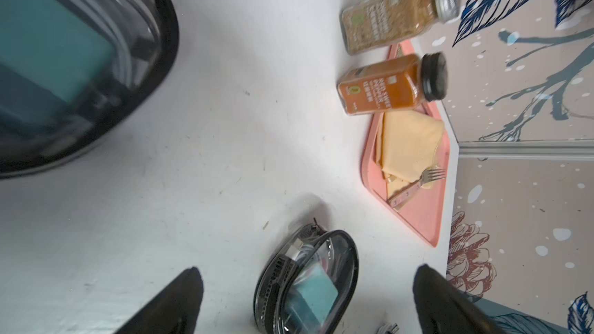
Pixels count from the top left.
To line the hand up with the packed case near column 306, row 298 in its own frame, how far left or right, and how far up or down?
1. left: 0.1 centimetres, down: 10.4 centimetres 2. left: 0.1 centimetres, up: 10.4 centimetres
1
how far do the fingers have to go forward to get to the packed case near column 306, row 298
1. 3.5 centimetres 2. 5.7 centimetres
2
